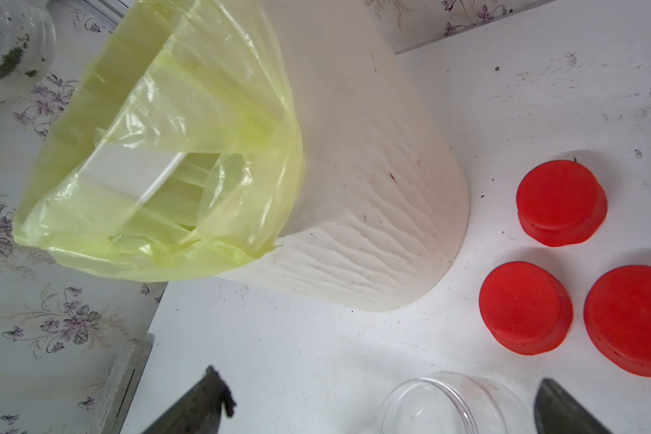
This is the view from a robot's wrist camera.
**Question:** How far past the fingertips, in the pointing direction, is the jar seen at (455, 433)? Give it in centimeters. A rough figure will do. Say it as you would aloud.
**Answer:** five centimetres

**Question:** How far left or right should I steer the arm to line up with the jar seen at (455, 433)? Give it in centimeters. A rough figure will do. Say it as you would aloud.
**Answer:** right: four centimetres

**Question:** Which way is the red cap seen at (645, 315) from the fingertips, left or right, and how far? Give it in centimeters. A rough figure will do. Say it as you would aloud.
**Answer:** right: eighteen centimetres

